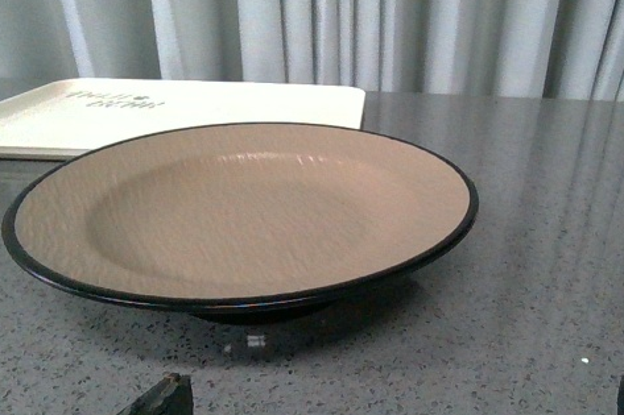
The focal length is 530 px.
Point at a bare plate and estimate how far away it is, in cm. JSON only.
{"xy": [246, 207], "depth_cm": 30.8}
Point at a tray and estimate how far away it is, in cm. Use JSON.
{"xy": [140, 108], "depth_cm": 59.2}
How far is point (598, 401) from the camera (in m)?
0.205
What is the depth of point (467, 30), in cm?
65.9
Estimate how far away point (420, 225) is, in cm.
24.4
